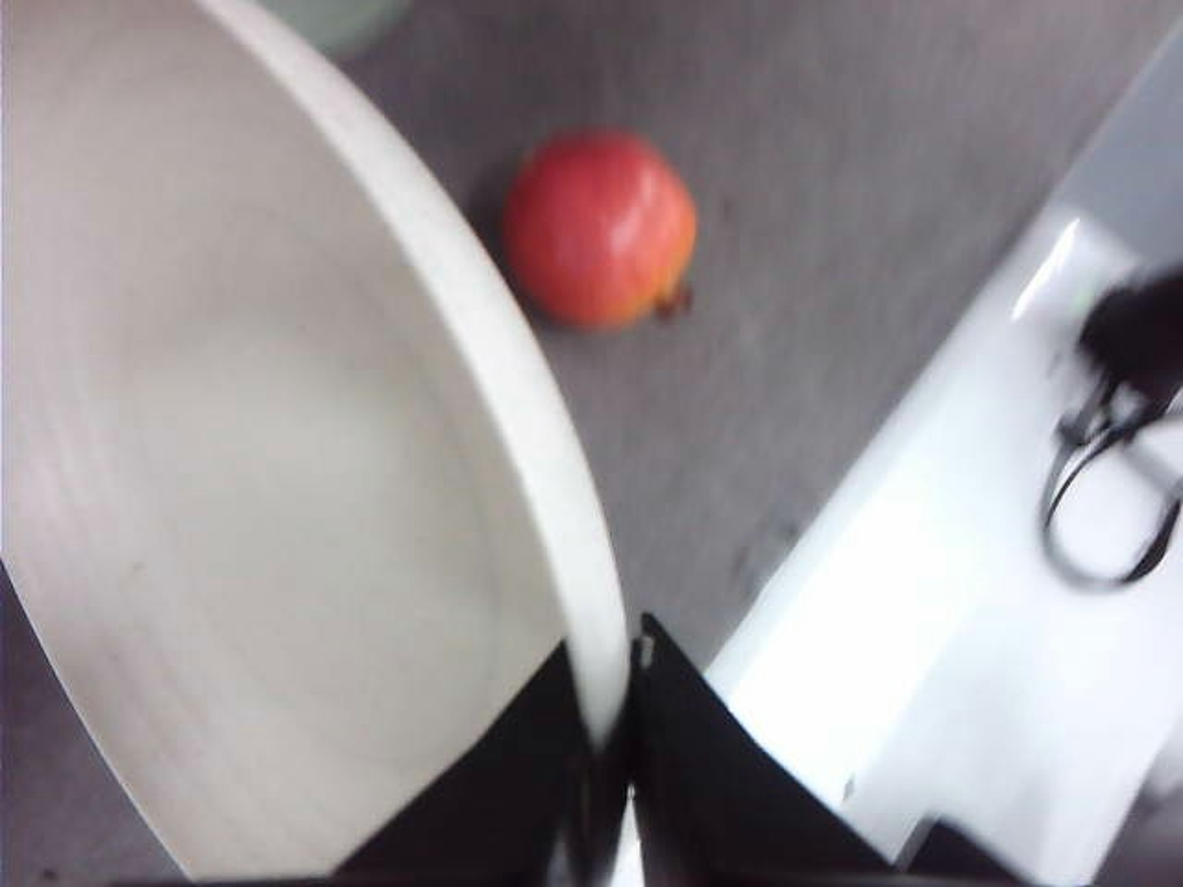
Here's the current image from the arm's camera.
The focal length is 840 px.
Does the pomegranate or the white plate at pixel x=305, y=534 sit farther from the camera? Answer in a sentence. The farther one is the pomegranate.
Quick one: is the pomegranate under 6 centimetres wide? No
